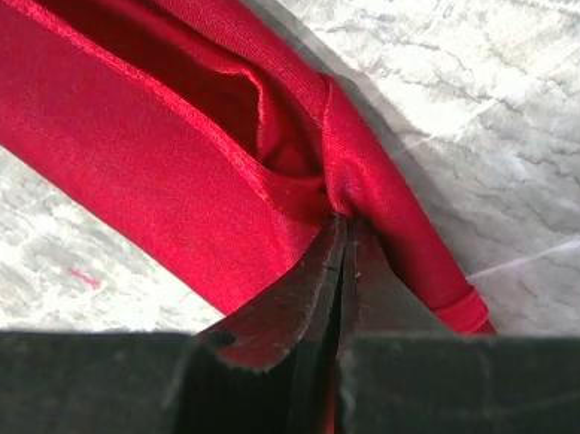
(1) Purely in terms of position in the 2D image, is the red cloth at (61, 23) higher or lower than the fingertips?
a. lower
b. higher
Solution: b
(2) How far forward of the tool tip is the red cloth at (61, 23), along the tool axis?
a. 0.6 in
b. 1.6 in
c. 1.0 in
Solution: b
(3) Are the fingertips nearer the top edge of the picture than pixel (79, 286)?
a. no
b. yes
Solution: b
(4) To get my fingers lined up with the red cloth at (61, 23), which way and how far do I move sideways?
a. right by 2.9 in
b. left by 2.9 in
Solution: b
